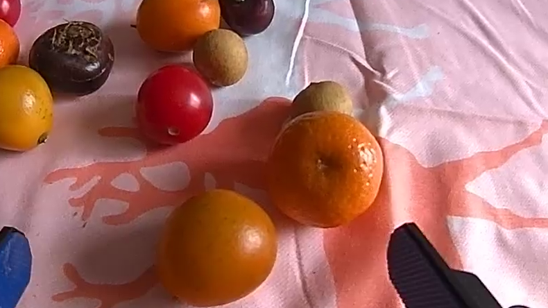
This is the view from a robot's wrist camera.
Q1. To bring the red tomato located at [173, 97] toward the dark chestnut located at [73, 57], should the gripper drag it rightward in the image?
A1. no

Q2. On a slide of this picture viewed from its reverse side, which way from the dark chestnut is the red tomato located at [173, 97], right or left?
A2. left

